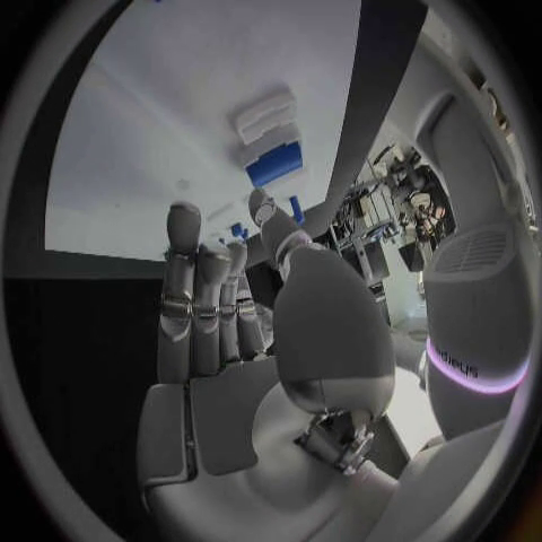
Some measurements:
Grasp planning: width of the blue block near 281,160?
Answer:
approximately 2 cm
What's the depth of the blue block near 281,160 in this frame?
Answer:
approximately 14 cm
